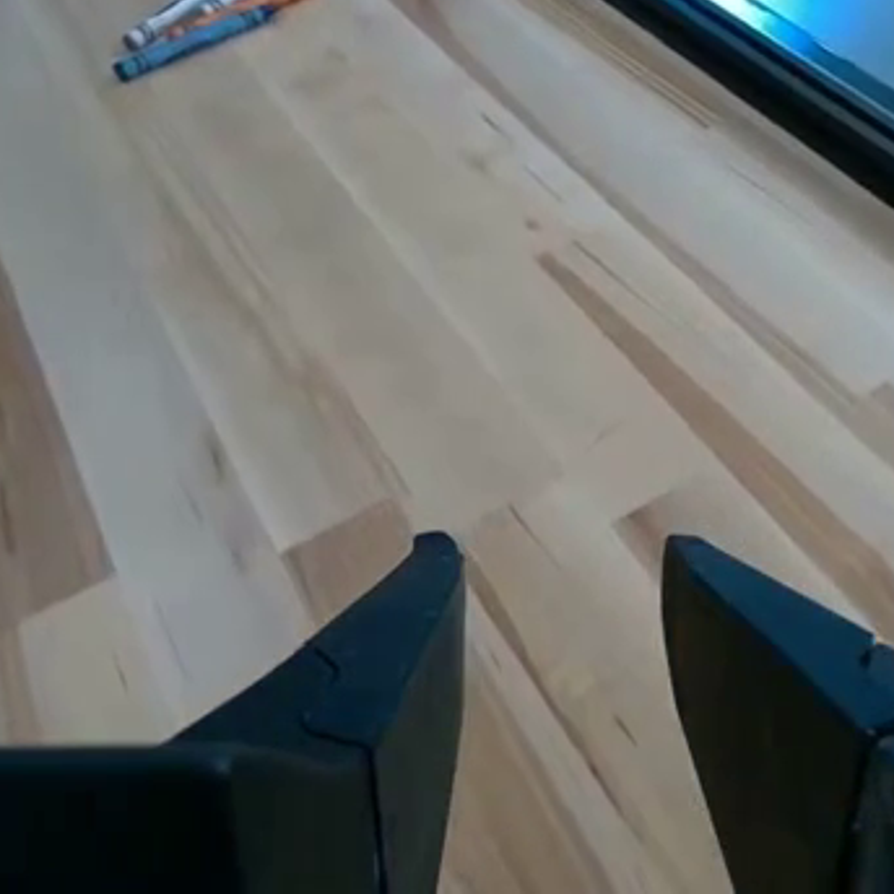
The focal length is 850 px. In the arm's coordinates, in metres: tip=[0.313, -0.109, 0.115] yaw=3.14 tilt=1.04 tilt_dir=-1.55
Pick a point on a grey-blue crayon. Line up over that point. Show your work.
Grey-blue crayon: pixel (211, 35)
Spot straight below the gripper: (557, 822)
Offset right in the image: about -0.160 m
Offset up in the image: about 0.365 m
Image right, in the arm's axes = (cos(yaw), sin(yaw)) = (cos(3.14), sin(3.14)) = (-1.000, 0.002)
Image up, in the arm's axes = (-sin(yaw), cos(yaw)) = (-0.002, -1.000)
Move = offset right * image right + offset up * image up = -0.160 * (-1.000, 0.002) + 0.365 * (-0.002, -1.000) = (0.159, -0.365) m
New position = tip + move = (0.313, -0.109) + (0.159, -0.365) = (0.472, -0.474) m
Length of the move = sqrt(0.159^2 + (-0.365)^2) = 0.398 m
Lined up already (within 0.02 m)? 0.398 >= 0.02, so no
